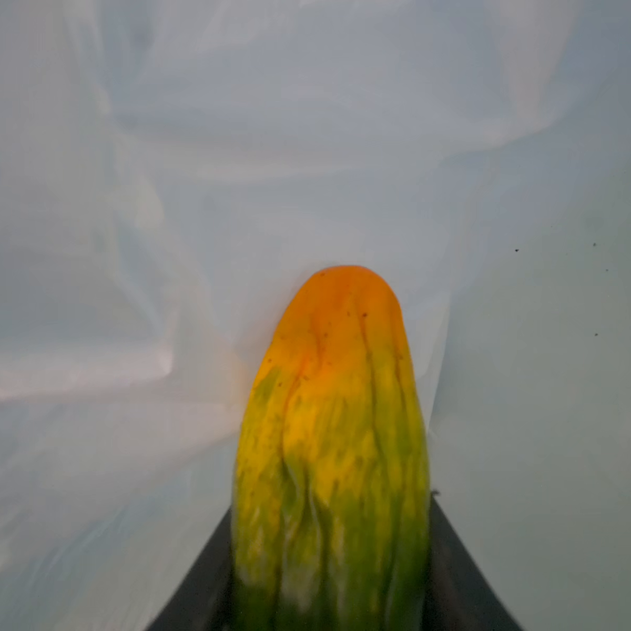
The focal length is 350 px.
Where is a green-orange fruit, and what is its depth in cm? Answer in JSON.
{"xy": [331, 498], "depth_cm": 6.5}
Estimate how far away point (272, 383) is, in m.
0.079
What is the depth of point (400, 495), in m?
0.069
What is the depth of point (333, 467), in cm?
6.7
